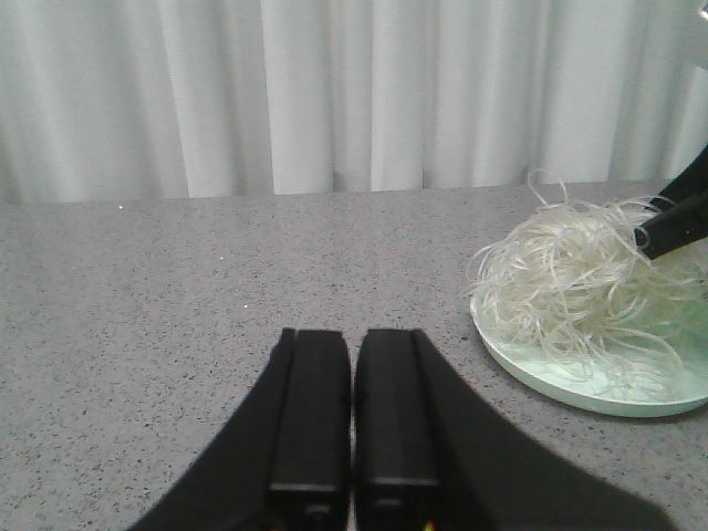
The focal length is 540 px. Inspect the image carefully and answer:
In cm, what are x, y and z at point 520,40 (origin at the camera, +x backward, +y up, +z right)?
(-66.4, 24.4, 20.1)

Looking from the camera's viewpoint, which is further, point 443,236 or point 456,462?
point 443,236

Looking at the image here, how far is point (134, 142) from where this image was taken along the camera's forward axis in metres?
0.729

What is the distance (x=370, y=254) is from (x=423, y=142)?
0.238 m

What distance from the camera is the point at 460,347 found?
413 millimetres

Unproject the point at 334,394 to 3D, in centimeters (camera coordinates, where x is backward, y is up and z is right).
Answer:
(-9.1, -2.6, -0.3)

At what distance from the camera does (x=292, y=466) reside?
74 millimetres

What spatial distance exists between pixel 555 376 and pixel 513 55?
17.20 inches

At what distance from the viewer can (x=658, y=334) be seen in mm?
382

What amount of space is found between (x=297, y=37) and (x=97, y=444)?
493mm

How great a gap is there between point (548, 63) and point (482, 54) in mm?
101

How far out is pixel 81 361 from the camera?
0.416 m

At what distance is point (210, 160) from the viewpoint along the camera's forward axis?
2.349 feet

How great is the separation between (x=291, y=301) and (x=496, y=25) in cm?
41.2

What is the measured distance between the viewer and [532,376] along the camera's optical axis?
354 mm

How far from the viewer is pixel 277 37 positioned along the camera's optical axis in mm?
644

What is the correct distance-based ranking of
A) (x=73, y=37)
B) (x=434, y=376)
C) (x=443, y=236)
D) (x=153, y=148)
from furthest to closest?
(x=153, y=148)
(x=73, y=37)
(x=443, y=236)
(x=434, y=376)

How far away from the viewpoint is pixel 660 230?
33.4 centimetres

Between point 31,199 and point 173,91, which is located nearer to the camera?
point 173,91

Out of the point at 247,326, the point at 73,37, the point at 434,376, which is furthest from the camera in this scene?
the point at 73,37

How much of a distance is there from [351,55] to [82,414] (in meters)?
0.509

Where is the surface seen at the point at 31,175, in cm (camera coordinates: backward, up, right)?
(-74.2, 8.9, -43.9)

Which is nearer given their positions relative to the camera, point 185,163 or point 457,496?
point 457,496
